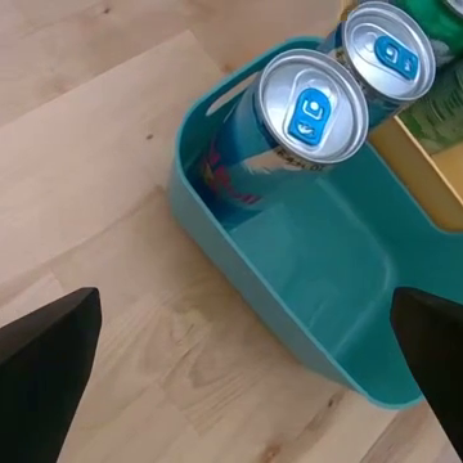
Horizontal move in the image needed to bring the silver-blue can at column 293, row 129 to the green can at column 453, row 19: right.
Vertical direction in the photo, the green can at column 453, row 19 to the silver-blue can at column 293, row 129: down.
